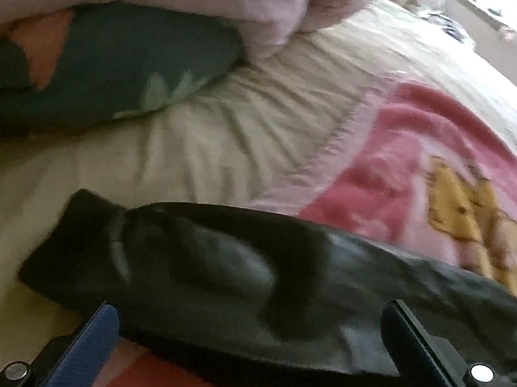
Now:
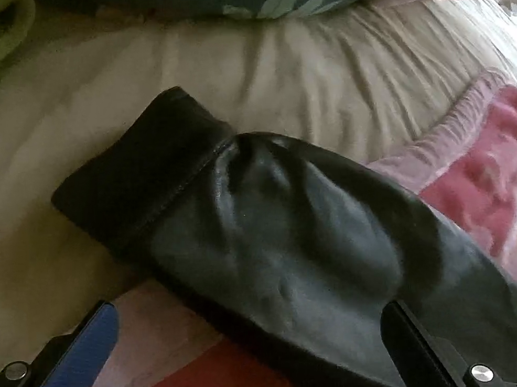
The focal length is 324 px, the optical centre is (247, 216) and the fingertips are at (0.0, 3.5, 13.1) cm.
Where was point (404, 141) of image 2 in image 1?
[284, 172]
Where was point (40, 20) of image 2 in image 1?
out of view
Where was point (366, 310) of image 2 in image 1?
[251, 313]
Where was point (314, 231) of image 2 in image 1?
[194, 268]
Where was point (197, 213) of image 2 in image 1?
[103, 269]
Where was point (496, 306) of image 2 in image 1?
[396, 284]
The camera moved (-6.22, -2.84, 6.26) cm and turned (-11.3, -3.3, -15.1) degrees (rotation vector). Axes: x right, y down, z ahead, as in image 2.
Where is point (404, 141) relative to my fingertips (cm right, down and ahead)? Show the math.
Match in image 1: (284, 172)
Lens distortion: too large to triangulate
Estimated depth ~ 25.5 cm
Right of the camera ~ 13.7 cm
Down from the camera ~ -6.6 cm
Offset = (right, down, depth) - fingertips = (13.7, -6.6, 25.5) - (0.0, 3.5, 13.1) = (13.7, -10.1, 12.4) cm
Is that point where the fingertips would close? no
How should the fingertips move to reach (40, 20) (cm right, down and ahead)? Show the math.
Match in image 1: out of view, so can't triangulate
Estimated depth ~ 18.8 cm
Right of the camera ~ -17.0 cm
Down from the camera ~ -16.1 cm
Offset = (right, down, depth) - fingertips = (-17.0, -16.1, 18.8) - (0.0, 3.5, 13.1) = (-17.0, -19.6, 5.7) cm
Is that point where the fingertips would close? no
